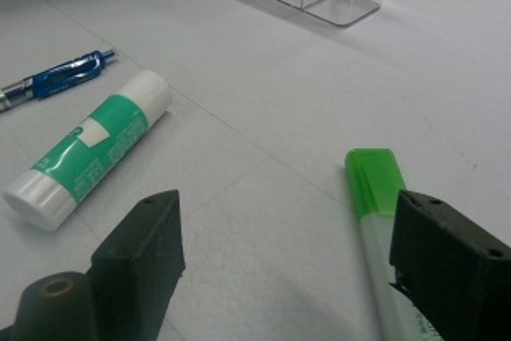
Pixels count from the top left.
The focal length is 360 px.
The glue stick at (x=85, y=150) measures 0.024 m across.
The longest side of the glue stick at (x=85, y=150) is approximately 0.097 m.
